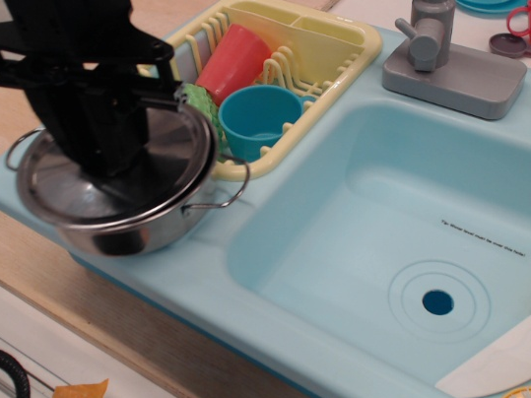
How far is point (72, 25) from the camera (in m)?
0.244
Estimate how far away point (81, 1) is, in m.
0.247
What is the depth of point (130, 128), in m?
0.295
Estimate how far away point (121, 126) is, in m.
0.272
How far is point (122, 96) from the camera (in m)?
0.268
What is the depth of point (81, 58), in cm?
25.2
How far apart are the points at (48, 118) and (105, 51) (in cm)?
5.3
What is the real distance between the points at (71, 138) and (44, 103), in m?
0.023
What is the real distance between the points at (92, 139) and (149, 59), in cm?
8.1
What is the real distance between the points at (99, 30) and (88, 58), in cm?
1.7
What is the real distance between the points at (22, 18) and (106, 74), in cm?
3.9
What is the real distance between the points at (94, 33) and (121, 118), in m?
0.038
